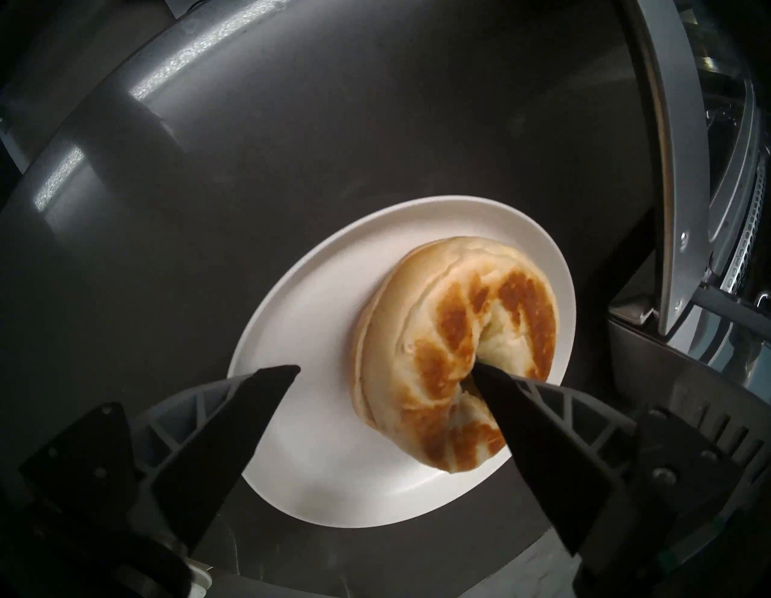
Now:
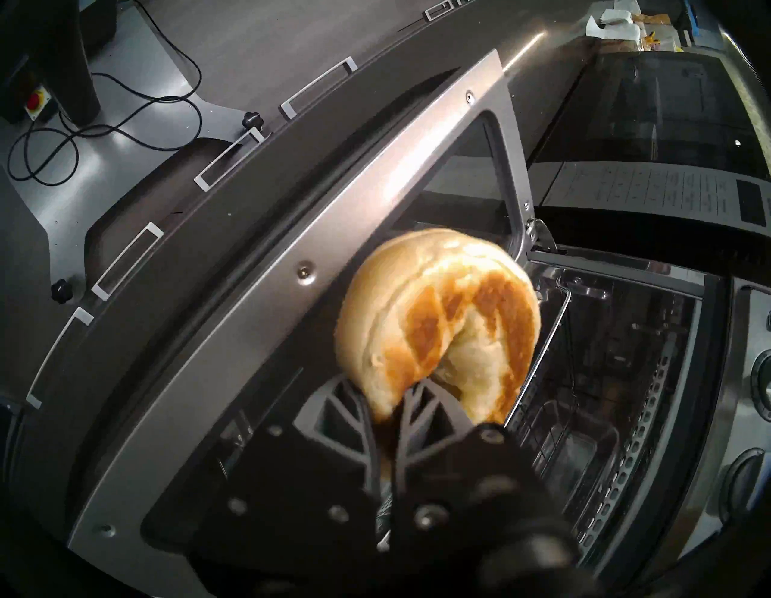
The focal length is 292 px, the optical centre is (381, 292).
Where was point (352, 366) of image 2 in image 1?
moved
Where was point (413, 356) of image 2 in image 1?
moved
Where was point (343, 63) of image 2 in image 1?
out of view
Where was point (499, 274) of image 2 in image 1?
moved
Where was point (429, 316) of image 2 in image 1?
moved
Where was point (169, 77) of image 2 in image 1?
out of view
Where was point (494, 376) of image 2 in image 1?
moved
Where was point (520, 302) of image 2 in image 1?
moved
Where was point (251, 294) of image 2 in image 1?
moved
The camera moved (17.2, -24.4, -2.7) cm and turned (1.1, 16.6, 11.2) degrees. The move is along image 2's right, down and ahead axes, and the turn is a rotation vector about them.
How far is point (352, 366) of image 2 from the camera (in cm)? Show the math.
Match in image 1: it moved, so can't triangulate
Depth ≈ 8.0 cm
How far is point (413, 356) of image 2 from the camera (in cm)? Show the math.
Match in image 1: it moved, so can't triangulate
Depth ≈ 8.2 cm
